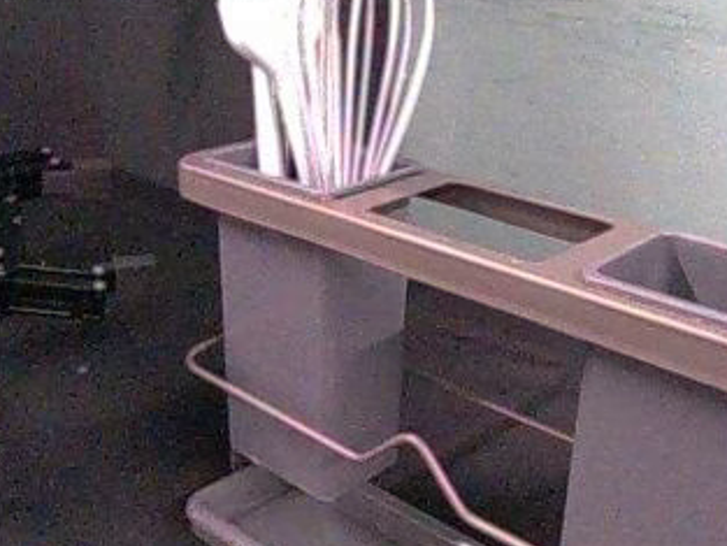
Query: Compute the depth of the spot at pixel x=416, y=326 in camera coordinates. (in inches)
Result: 22.4 in
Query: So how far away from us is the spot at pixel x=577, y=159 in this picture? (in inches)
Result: 34.5 in
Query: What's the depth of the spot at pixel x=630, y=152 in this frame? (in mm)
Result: 837 mm
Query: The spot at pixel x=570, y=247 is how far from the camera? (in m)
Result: 0.279 m
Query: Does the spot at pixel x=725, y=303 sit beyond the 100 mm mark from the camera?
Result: Yes
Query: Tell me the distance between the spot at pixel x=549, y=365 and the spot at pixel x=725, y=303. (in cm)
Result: 26.9 cm
